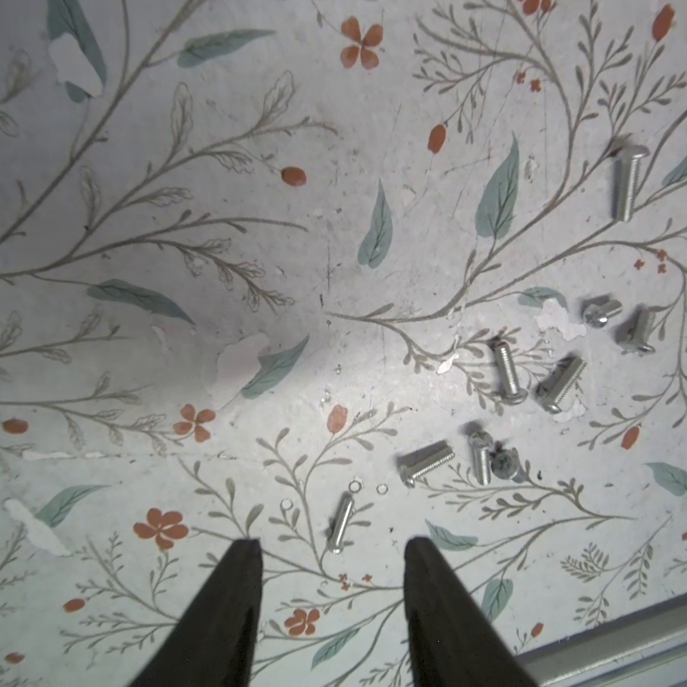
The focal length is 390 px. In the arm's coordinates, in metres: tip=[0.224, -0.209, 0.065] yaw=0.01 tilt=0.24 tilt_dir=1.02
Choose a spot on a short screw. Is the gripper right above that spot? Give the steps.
Short screw: pixel (413, 470)
Where the gripper would land: (324, 436)
Gap right in the image ≈ 0.037 m
Gap up in the image ≈ -0.016 m
Image right, in the arm's axes = (cos(yaw), sin(yaw)) = (cos(0.01), sin(0.01)) = (1.000, 0.010)
Image up, in the arm's axes = (-sin(yaw), cos(yaw)) = (-0.010, 1.000)
Move = gap right × image right + gap up × image up = 0.037 × (1.000, 0.010) + (-0.016) × (-0.010, 1.000) = (0.037, -0.016) m
Target = tip + move = (0.224, -0.209) + (0.037, -0.016) = (0.261, -0.225) m
Length of the move = √(0.037² + (-0.016)²) = 0.040 m
Lined up (within 0.02 m)? 0.040 ≥ 0.02, so no
